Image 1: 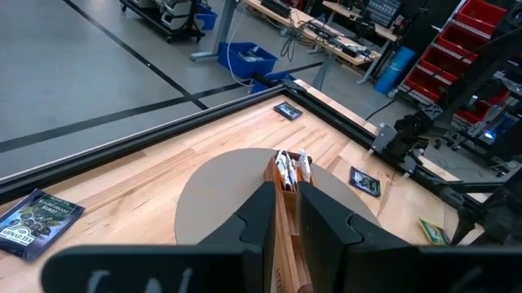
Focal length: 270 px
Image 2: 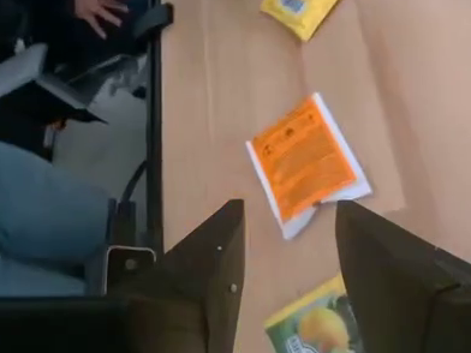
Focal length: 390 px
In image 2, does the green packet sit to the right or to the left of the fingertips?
right
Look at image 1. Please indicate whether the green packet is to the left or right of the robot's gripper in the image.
left
